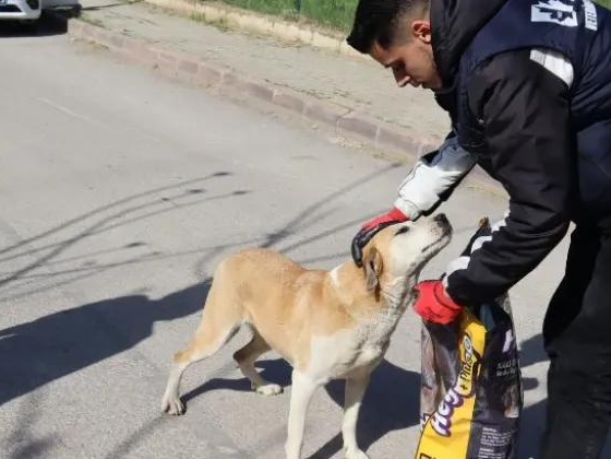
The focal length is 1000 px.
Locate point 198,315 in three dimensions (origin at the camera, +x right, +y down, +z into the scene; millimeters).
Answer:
(-556, 443, 5191)

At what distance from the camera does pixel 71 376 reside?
454 centimetres

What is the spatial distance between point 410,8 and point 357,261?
117 centimetres

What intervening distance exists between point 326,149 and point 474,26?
5716 millimetres

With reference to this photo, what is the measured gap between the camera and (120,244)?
612 centimetres

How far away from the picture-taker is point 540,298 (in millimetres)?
5506

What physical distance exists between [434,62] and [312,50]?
29.5 ft

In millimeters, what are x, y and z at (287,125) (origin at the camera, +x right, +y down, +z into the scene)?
(-160, -931, 8931)

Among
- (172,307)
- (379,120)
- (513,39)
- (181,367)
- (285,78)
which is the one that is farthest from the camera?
(285,78)

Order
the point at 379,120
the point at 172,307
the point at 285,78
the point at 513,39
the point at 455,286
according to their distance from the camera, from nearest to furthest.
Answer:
the point at 513,39
the point at 455,286
the point at 172,307
the point at 379,120
the point at 285,78

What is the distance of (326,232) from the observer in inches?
252

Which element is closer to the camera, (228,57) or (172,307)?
(172,307)

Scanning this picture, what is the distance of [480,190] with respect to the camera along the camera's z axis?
286 inches

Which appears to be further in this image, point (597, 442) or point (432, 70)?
point (597, 442)

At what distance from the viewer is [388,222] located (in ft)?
11.8

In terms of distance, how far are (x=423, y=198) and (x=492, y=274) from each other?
87 centimetres

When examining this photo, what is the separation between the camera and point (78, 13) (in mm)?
12924

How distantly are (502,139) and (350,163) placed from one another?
539cm

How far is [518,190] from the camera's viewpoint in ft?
8.53

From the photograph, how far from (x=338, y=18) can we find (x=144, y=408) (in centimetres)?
845

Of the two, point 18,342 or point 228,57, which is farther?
point 228,57

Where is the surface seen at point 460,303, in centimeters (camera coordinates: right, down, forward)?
(47, 22, 302)

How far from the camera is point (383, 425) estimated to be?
426 centimetres
